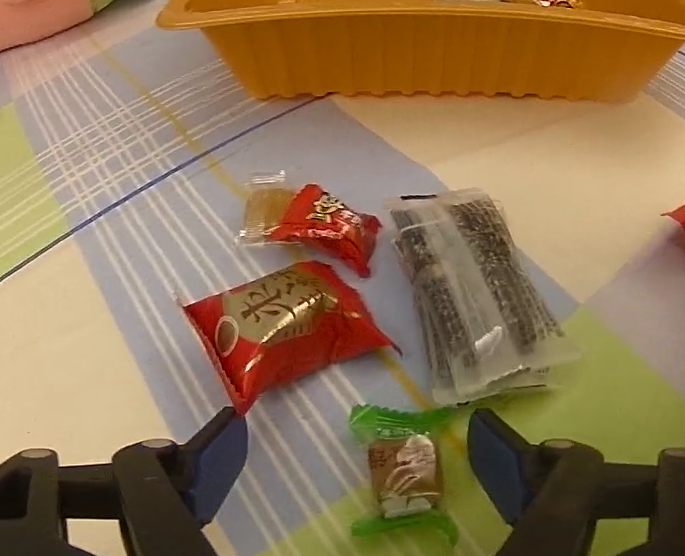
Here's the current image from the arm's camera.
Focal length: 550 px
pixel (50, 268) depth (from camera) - 23.4 cm.
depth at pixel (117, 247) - 23.7 cm.
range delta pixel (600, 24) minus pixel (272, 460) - 3.1 cm.
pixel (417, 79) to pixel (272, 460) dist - 19.6 cm.
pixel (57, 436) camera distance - 18.2 cm.
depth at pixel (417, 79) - 26.8 cm.
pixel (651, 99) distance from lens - 27.0 cm.
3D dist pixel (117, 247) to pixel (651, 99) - 29.3 cm.
